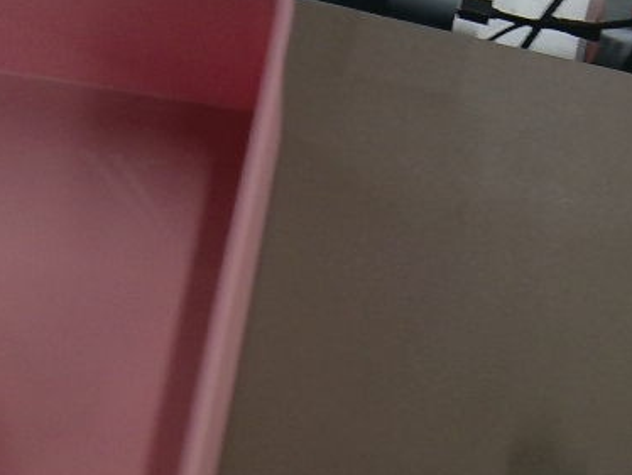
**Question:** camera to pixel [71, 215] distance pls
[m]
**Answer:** 0.336 m

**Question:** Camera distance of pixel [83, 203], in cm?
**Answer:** 33.8 cm

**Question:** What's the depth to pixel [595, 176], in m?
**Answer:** 0.336 m

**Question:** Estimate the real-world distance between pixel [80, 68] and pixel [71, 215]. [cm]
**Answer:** 6.0 cm

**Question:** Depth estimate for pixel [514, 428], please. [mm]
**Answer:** 312 mm

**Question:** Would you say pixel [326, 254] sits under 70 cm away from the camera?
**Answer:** yep

